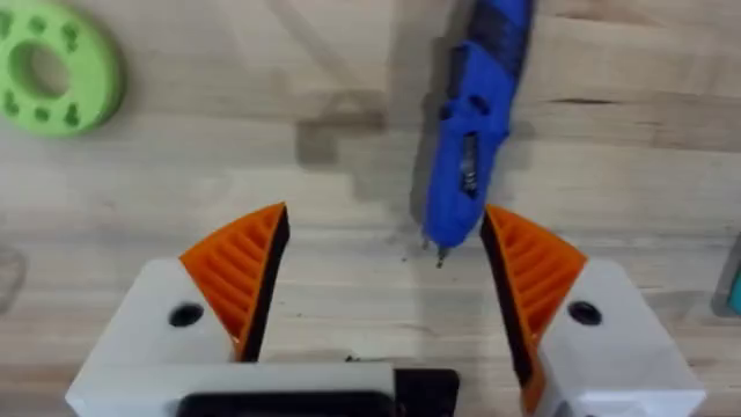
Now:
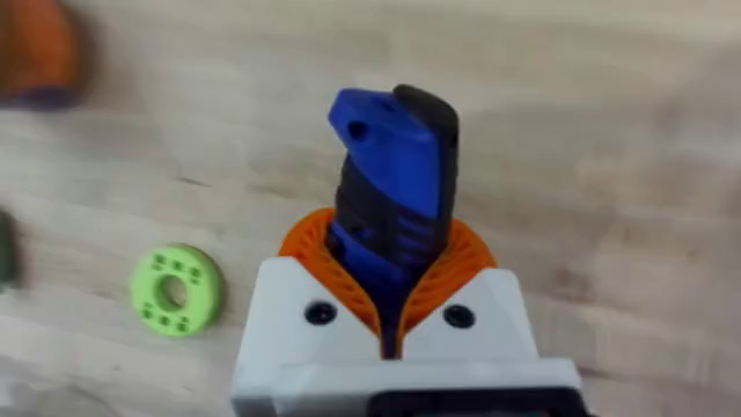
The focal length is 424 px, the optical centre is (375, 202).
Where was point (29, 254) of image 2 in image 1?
out of view
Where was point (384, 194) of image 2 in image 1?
moved
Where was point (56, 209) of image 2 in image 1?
out of view
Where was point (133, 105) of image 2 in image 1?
out of view
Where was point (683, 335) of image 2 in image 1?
[687, 49]
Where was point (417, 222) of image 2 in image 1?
moved
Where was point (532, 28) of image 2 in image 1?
out of view
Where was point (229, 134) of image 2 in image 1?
out of view
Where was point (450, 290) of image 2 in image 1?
on the gripper
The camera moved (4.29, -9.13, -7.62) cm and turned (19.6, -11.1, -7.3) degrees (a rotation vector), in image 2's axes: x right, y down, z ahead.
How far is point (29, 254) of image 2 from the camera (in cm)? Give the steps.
In image 1: out of view, so can't triangulate
Depth ≈ 46.0 cm
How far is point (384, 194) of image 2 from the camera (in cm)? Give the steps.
In image 1: it moved, so can't triangulate
Depth ≈ 15.6 cm
